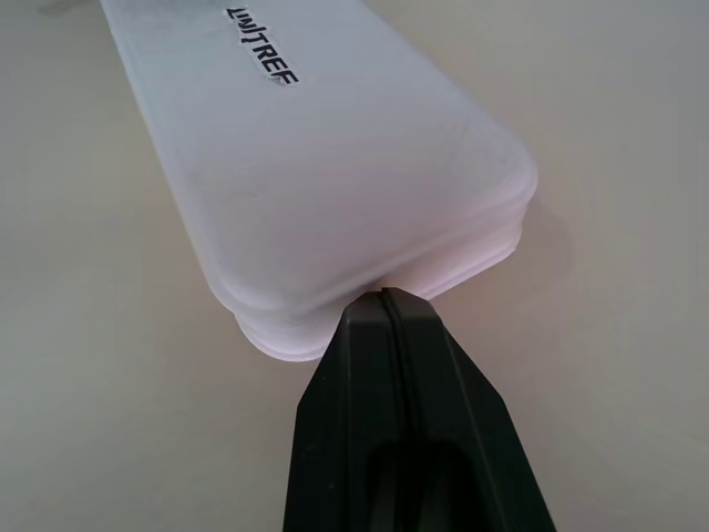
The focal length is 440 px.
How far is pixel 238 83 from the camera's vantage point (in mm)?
120

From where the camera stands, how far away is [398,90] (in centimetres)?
11.7

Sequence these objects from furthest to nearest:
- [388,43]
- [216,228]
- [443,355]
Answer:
[388,43] > [216,228] > [443,355]

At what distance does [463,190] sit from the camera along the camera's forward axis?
3.83 inches

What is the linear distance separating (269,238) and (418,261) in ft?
0.103

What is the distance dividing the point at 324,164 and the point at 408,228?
1.02 inches

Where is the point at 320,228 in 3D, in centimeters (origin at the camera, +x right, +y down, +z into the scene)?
(-0.6, -0.8, 9.3)

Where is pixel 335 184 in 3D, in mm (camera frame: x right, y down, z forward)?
(-3, -18, 98)

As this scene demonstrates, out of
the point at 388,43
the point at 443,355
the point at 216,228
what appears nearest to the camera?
the point at 443,355

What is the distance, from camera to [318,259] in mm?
89

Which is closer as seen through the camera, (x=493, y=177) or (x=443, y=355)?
(x=443, y=355)

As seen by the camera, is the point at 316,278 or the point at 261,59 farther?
the point at 261,59

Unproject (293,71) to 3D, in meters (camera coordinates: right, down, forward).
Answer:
(-0.016, -0.055, 0.122)

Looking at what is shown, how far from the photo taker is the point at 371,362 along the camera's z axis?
2.58 inches

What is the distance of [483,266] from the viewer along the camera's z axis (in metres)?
0.116

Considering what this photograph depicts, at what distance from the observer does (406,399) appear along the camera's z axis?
0.062 m

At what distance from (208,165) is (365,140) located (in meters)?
0.038

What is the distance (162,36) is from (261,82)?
4.4cm

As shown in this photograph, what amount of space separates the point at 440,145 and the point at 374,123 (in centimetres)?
1.8

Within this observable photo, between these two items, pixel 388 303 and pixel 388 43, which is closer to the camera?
pixel 388 303

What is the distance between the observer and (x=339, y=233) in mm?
92

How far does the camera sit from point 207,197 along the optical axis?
0.320 ft

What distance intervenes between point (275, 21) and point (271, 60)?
2.2cm
